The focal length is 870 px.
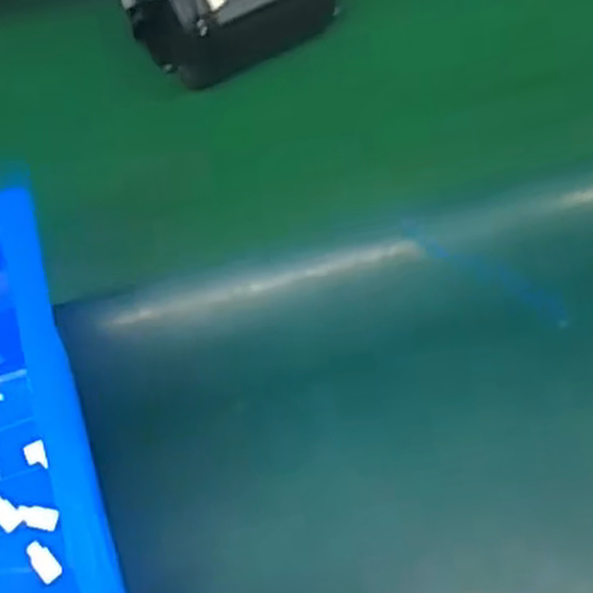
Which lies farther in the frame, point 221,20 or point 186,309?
point 221,20

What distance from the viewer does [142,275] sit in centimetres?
26.7

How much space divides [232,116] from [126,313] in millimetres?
98

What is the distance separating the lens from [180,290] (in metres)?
0.263

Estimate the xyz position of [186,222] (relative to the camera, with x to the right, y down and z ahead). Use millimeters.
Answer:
(-36, -24, 283)

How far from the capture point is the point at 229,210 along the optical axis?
289 mm

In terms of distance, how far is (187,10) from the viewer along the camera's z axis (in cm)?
29.0

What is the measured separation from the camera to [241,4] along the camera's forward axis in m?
0.296

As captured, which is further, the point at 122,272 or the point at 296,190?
the point at 296,190

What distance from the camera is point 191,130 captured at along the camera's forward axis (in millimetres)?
313

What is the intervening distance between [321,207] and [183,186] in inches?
1.90

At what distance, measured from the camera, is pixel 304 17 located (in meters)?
0.311

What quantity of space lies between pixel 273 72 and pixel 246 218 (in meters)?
0.078

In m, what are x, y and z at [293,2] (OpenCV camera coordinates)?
(-0.001, -0.105, 0.306)

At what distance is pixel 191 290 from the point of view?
26.3 centimetres

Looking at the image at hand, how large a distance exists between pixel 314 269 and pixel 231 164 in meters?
0.060

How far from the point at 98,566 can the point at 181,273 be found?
88 mm

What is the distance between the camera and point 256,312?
0.257 metres

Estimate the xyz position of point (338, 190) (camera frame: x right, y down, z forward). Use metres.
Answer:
(0.015, -0.037, 0.296)

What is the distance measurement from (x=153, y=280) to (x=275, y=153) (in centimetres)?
7.2
